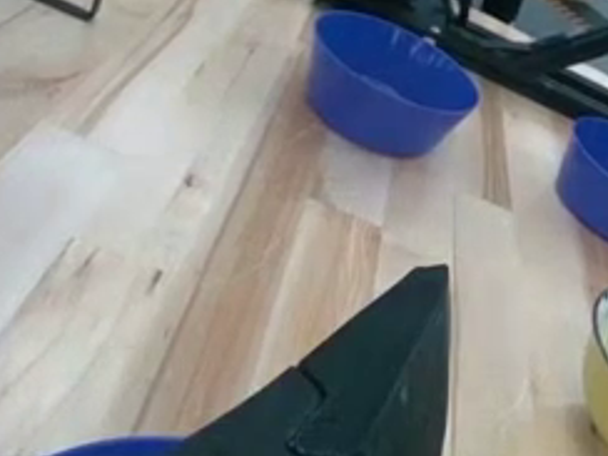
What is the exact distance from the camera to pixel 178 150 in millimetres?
442

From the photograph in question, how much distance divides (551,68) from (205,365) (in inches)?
19.36

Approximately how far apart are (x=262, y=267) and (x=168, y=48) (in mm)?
196

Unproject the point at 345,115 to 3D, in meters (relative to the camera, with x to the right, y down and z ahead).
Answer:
(0.027, -0.070, 0.508)

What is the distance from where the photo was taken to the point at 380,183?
1.609 feet

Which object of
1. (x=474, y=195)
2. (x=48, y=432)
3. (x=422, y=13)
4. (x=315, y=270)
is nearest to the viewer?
(x=48, y=432)

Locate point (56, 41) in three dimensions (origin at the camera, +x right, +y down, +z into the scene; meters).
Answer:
(-0.134, -0.105, 0.482)

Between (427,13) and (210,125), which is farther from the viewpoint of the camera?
(427,13)

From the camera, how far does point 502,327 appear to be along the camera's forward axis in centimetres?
42.2

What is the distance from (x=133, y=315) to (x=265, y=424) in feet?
0.93

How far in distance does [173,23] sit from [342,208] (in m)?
0.19

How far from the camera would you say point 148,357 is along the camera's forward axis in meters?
0.33

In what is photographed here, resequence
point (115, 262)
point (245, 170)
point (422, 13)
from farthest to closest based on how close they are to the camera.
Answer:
point (422, 13) → point (245, 170) → point (115, 262)

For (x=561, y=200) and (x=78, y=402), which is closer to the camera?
(x=78, y=402)

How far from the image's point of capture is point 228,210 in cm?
41.6

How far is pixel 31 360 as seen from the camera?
0.31 m

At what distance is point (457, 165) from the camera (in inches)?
21.58

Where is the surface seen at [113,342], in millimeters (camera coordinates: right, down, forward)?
(-68, 42, 328)

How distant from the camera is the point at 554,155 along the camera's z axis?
63.0 cm

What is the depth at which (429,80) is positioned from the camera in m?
0.57

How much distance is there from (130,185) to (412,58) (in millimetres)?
256

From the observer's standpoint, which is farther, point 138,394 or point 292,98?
point 292,98

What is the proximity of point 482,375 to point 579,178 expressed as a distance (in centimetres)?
22.1
